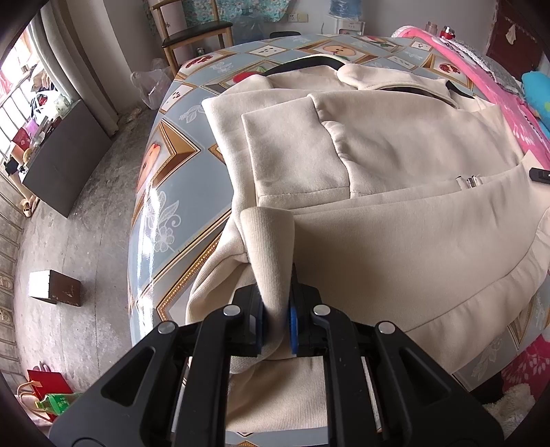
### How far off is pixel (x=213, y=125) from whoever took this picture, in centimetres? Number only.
19.5

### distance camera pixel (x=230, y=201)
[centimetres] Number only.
16.5

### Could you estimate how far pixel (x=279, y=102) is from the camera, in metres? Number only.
0.197

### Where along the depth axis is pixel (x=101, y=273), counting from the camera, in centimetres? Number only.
63.4

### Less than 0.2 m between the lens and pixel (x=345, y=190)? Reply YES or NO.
YES

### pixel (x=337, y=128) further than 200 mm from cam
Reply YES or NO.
NO

